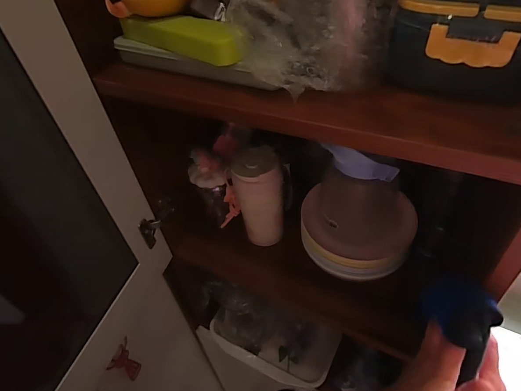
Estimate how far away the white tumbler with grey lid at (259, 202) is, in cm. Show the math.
Edges: (252, 147), (268, 246)
Actual span ~ 17.4 cm
Span in the image = sqrt((268 - 252)**2 + (246 - 147)**2) = 100 px
Focal length ~ 340 px
Distance = focal length * actual span / span in the image = 340 * 17.4 / 100 = 59.2 cm
